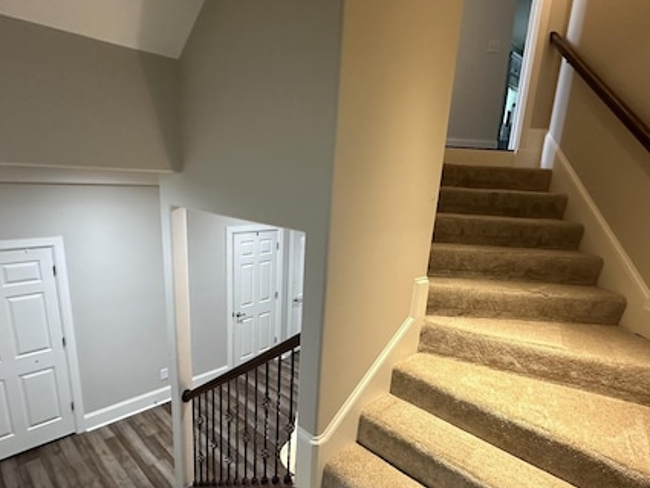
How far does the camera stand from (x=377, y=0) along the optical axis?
148 cm

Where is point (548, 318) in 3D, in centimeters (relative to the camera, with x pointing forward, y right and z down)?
(220, 127, 44)

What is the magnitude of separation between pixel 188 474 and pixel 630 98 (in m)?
3.83

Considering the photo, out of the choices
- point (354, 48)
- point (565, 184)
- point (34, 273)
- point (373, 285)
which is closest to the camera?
point (354, 48)

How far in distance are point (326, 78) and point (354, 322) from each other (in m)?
0.98

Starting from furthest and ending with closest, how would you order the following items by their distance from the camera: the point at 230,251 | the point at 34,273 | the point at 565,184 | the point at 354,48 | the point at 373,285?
the point at 230,251 > the point at 34,273 > the point at 565,184 > the point at 373,285 > the point at 354,48

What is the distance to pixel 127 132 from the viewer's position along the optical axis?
1.98m

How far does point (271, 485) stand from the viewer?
6.47 feet

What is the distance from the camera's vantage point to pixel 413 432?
5.54 feet

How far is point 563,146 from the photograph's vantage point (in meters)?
2.93

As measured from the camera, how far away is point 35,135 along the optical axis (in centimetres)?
169

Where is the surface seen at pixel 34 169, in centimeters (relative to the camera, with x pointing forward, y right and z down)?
(309, -228, -56)

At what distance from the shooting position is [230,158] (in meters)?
1.90

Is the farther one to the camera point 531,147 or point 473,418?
point 531,147

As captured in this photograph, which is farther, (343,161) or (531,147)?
(531,147)

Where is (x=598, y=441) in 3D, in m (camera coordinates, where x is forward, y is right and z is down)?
(1.42, 1.04, 0.76)

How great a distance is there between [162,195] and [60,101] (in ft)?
2.63

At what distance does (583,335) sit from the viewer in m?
2.01

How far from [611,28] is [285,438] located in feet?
13.6

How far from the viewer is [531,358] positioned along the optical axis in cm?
186

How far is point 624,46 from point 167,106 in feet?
8.64

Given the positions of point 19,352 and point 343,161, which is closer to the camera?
point 343,161

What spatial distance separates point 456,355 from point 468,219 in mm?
975
